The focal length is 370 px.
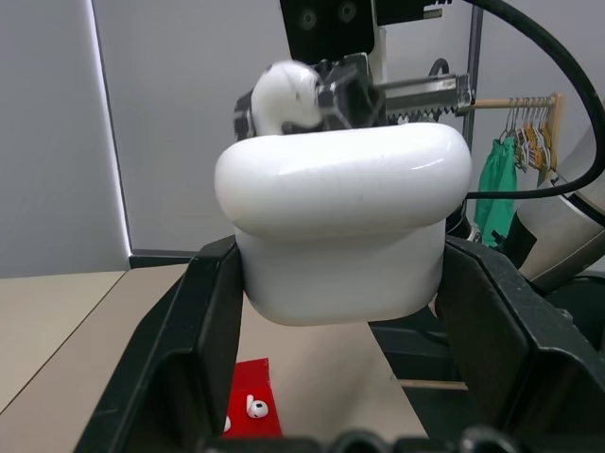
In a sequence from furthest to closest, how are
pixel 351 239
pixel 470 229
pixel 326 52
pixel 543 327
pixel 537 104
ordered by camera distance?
pixel 537 104 → pixel 470 229 → pixel 326 52 → pixel 351 239 → pixel 543 327

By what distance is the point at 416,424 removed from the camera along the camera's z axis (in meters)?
0.296

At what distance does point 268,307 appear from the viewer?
0.093 m

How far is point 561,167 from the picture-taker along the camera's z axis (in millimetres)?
308

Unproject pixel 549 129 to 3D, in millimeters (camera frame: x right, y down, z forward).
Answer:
(566, -226, 843)

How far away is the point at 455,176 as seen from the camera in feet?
0.234

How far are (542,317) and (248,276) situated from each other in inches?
2.41

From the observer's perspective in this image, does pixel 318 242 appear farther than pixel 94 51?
No

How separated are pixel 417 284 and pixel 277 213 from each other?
0.039 m

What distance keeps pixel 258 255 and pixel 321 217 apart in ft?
0.069

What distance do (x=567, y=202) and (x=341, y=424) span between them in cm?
25.6

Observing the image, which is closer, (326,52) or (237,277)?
(237,277)

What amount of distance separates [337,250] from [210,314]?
0.107ft

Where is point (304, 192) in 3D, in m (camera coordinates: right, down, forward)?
(0.000, -0.007, 0.071)

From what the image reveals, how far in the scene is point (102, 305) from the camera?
52.9 centimetres

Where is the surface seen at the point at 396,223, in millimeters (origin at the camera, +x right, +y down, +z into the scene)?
(19, -1, 75)

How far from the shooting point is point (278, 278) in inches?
3.49

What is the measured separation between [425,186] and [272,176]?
0.096 ft

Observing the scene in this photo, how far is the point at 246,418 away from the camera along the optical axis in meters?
0.311

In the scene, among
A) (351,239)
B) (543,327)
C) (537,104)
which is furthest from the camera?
(537,104)

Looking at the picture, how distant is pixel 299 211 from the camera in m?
0.072

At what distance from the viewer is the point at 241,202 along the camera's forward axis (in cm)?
7.3

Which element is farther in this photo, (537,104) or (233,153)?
(537,104)
